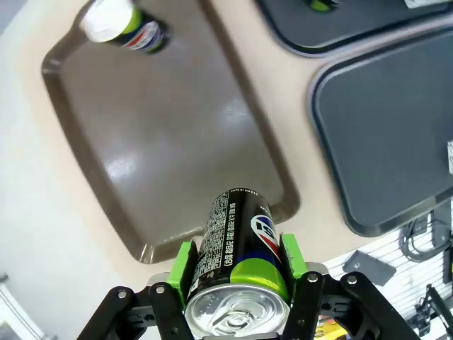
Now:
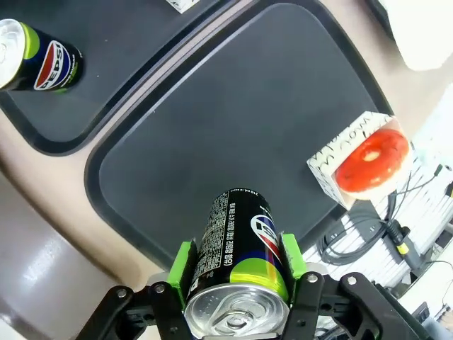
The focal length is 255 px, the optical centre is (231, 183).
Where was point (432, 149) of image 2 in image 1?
out of view
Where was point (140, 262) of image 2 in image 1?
[311, 171]
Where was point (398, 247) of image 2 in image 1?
[452, 266]
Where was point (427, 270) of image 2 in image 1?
out of view
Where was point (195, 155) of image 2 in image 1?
[391, 103]
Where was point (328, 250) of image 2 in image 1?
[410, 240]
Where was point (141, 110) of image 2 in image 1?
[368, 53]
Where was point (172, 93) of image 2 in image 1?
[390, 53]
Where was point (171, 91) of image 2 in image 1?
[390, 52]
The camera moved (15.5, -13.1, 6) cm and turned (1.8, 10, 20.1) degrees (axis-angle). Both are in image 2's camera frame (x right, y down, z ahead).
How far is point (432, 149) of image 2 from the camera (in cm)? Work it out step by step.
In image 1: out of view, so can't triangulate
Depth by eye ≈ 50.7 cm
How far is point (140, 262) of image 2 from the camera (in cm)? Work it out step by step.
In image 1: (311, 171)
Lens distortion: too large to triangulate
Depth by eye ≈ 29.6 cm
